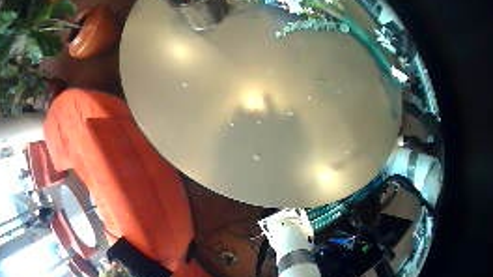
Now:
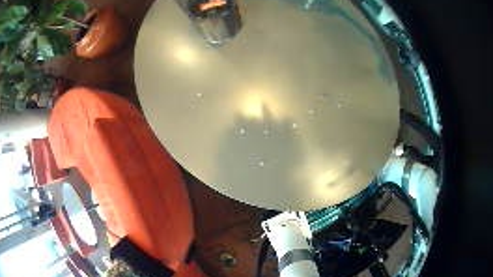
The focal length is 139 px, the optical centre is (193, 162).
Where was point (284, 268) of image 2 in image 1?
[284, 271]
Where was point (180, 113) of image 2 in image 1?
[167, 106]
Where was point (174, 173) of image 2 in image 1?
[170, 172]
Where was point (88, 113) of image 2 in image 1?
[82, 113]
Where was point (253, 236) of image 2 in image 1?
[252, 234]
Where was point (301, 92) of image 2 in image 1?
[297, 78]
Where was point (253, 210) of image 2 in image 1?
[250, 209]
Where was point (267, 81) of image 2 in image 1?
[259, 67]
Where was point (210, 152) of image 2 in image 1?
[200, 147]
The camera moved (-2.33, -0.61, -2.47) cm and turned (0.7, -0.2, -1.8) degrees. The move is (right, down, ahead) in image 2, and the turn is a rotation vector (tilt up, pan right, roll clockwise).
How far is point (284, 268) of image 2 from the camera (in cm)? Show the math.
Same point in image 1: (284, 271)
Lens distortion: too large to triangulate
Depth: about 23.1 cm
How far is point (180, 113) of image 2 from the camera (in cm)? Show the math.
Same point in image 1: (167, 106)
Lens distortion: small
Corrected for the turn = (167, 106) rotated by (-0.7, 0.2, 1.8) degrees = (169, 107)
Disparity in x = 169 - 180 = -11 px
Pixels from centre = 169 - 193 = -24 px
Depth = (focal length * move right - pixels from centre * move ahead) / disparity = (139 * (-2.33) - (-24) * (-2.47)) / (-11) = (-323.87 - 59.28) / (-11) = -383.15 / (-11) = 34.8 cm
